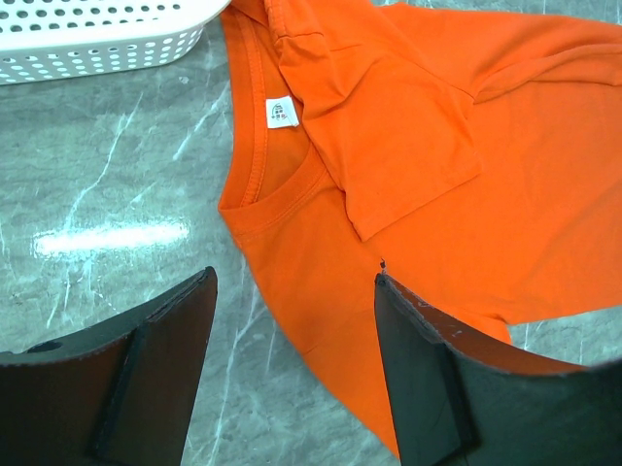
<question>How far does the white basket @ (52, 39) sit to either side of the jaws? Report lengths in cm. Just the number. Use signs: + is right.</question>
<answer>-13.5</answer>
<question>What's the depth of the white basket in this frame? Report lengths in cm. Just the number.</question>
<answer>20.3</answer>
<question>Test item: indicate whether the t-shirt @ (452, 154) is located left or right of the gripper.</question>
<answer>right</answer>
